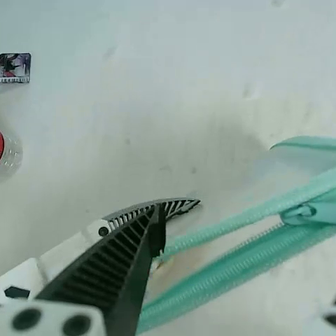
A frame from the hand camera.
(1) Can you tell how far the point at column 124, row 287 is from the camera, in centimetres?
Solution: 9.2 centimetres
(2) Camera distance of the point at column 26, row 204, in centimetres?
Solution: 41.3 centimetres
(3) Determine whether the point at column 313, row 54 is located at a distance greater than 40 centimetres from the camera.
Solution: no
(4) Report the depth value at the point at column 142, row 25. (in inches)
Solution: 16.8 inches
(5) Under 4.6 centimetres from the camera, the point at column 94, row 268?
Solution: no
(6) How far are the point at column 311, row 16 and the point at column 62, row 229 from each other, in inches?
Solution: 14.7 inches
